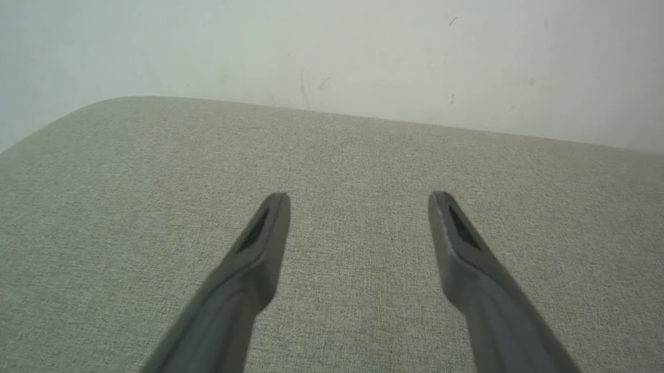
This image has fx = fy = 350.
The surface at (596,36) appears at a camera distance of 0.50 meters.
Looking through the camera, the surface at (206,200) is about 0.31 meters away.
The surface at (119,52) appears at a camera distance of 0.66 meters.
